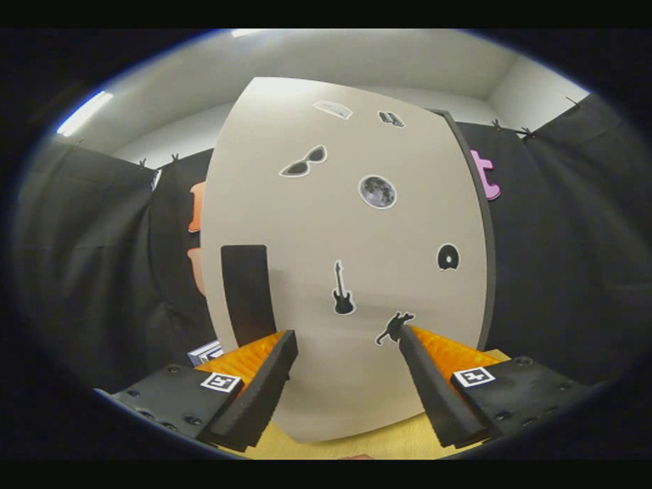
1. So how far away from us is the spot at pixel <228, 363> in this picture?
10.3 centimetres
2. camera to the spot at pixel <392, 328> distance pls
23.8 centimetres
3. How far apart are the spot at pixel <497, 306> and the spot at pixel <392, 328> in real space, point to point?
73.7 centimetres
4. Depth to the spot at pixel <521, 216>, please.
67.7 centimetres
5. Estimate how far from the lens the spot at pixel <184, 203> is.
110.9 centimetres
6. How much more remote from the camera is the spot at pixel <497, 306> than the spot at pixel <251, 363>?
56.2 centimetres
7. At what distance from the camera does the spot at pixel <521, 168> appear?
68.8 centimetres
